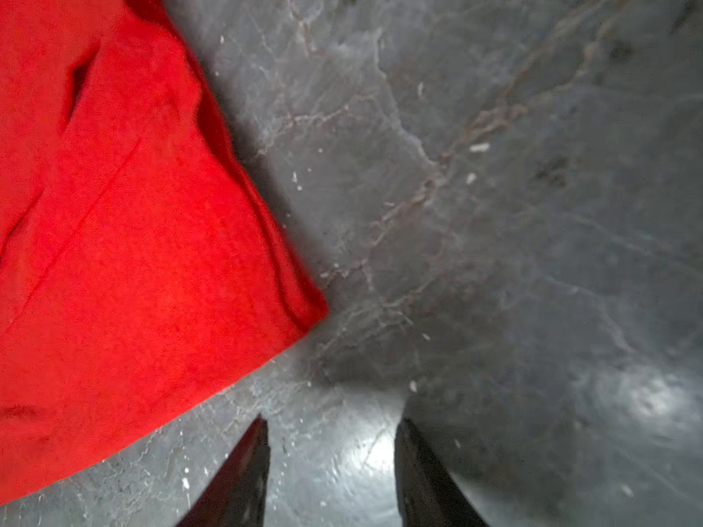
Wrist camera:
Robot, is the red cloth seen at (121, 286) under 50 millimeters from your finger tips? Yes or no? No
